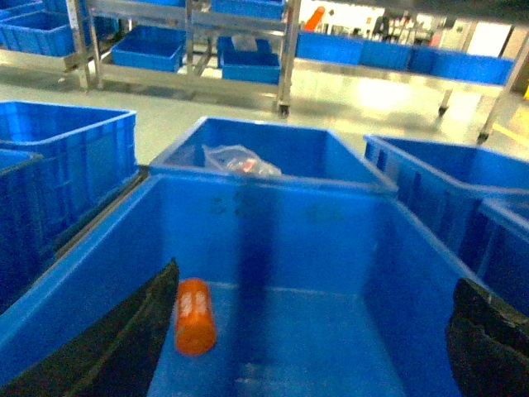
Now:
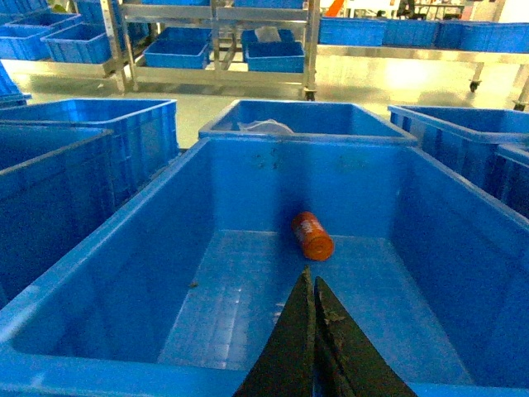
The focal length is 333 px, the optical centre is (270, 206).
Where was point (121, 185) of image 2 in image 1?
[54, 217]
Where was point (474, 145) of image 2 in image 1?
[455, 198]
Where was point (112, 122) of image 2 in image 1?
[48, 143]
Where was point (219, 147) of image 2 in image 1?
[172, 188]
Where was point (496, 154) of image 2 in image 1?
[478, 210]
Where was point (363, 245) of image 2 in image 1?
[333, 304]
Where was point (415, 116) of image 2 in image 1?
[392, 152]
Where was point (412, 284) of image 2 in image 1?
[387, 363]
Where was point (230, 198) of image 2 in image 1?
[183, 245]
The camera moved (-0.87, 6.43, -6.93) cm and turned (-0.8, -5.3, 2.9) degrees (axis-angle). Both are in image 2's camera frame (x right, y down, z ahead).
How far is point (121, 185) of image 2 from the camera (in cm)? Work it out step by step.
Match in image 1: (54, 217)
Lens distortion: small
Corrected for the turn = (54, 217) rotated by (0.8, 5.3, -2.9) degrees = (96, 221)
Disparity in y = 221 - 185 = 36 px
Pixels from centre = 221 - 206 = 15 px
Depth = (focal length * move down - pixels from centre * move ahead) / disparity = (333 * 6.43 - 15 * (-6.93)) / 36 = (2141.19 - (-103.95)) / 36 = 2245.14 / 36 = 62.4 cm
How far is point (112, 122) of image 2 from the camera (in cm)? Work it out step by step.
Match in image 1: (48, 143)
Lens distortion: small
Corrected for the turn = (48, 143) rotated by (0.8, 5.3, -2.9) degrees = (87, 152)
Disparity in y = 152 - 122 = 30 px
Pixels from centre = 152 - 206 = -54 px
Depth = (focal length * move down - pixels from centre * move ahead) / disparity = (333 * 6.43 - (-54) * (-6.93)) / 30 = (2141.19 - 374.22) / 30 = 1766.97 / 30 = 58.9 cm
